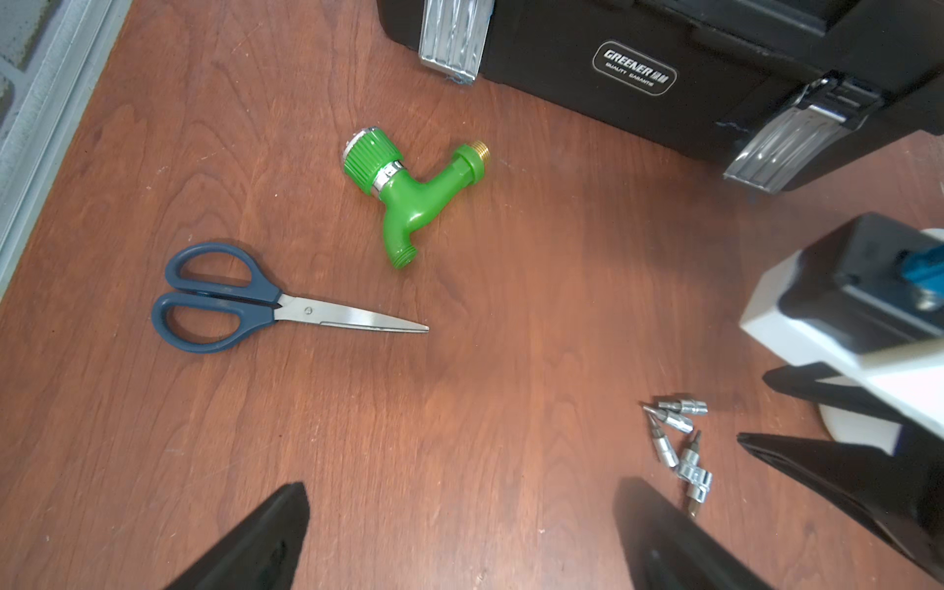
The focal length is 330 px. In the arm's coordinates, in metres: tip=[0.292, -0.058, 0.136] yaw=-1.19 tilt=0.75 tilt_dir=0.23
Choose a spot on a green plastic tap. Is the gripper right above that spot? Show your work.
Green plastic tap: at (409, 190)
Where the gripper would land: (438, 443)
Error right in the image ≈ -0.024 m
Error up in the image ≈ 0.154 m
Image right, in the arm's axes = (cos(yaw), sin(yaw)) = (cos(-1.19), sin(-1.19)) = (0.372, -0.928)
Image up, in the arm's axes = (-sin(yaw), cos(yaw)) = (0.928, 0.372)
Move = error right × image right + error up × image up = -0.024 × (0.372, -0.928) + 0.154 × (0.928, 0.372) = (0.134, 0.080) m
Goal = tip + move = (0.292, -0.058) + (0.134, 0.080) = (0.426, 0.022) m
Length of the move = √(0.134² + 0.080²) = 0.156 m
Lined up (within 0.02 m)? 0.156 ≥ 0.02, so no
